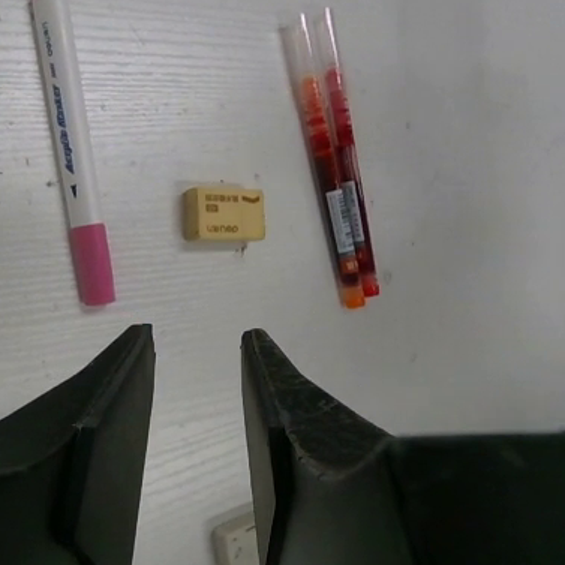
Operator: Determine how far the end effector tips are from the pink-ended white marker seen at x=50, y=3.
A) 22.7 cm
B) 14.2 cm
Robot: B) 14.2 cm
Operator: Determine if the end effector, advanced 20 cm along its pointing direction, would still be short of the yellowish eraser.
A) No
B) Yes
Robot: A) No
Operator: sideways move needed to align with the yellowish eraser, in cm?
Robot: Right by 0.8 cm
